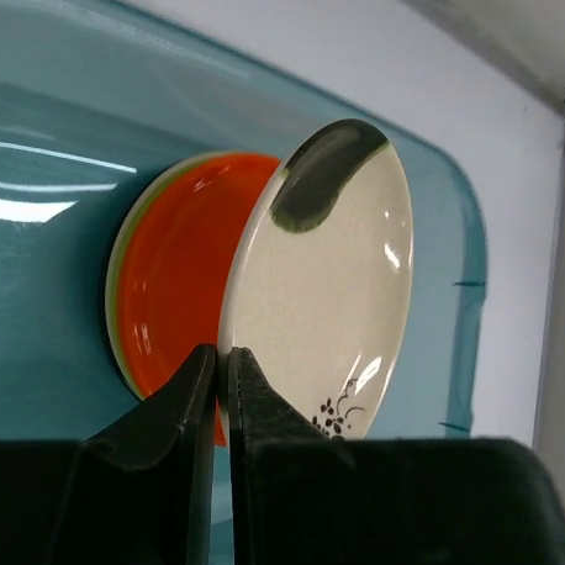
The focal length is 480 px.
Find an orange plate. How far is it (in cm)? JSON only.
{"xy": [183, 265], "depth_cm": 22.4}
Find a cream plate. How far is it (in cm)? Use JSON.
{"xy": [331, 284], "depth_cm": 18.4}
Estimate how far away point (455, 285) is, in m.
0.458
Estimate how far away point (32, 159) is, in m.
0.220
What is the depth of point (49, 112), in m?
0.224
